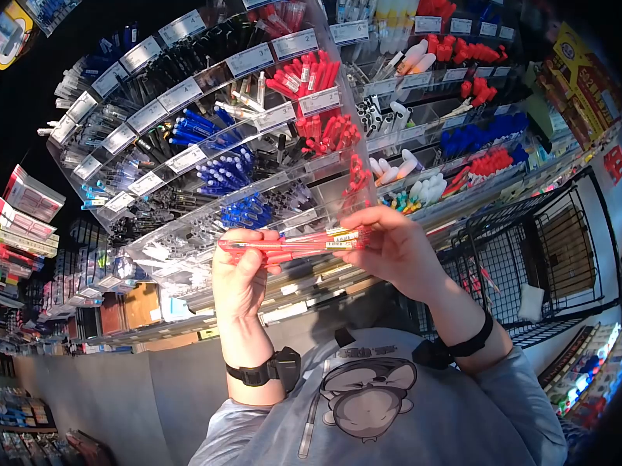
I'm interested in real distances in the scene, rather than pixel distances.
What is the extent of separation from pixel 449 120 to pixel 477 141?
8.4 centimetres

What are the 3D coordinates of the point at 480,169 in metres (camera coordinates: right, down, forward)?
(0.431, -0.160, 0.477)

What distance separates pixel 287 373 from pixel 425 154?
0.547 m

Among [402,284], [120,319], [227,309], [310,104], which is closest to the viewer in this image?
[402,284]

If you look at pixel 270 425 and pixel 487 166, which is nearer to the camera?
pixel 270 425

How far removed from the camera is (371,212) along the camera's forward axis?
0.227m

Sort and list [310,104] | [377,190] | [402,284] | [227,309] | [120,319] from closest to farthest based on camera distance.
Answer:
[402,284], [227,309], [310,104], [377,190], [120,319]

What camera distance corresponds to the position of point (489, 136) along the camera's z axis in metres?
0.413

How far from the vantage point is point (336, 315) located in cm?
137.4

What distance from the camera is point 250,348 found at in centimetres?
28.7

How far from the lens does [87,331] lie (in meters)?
0.904

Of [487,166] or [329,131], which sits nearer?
[329,131]

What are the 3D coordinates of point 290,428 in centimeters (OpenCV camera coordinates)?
(-1.8, 23.1, 21.2)

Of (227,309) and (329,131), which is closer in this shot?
(227,309)

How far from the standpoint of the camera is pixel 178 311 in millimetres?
809

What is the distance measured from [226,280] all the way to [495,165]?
0.663 m

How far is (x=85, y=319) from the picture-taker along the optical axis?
0.929 metres

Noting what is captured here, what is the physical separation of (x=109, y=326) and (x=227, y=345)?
3.498ft

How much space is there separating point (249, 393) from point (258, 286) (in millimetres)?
180

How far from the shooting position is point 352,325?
1.338 metres

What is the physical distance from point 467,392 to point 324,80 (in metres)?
0.470

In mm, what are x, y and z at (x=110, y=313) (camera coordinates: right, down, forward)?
(-972, 399, 817)

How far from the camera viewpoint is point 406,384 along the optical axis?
0.830 feet
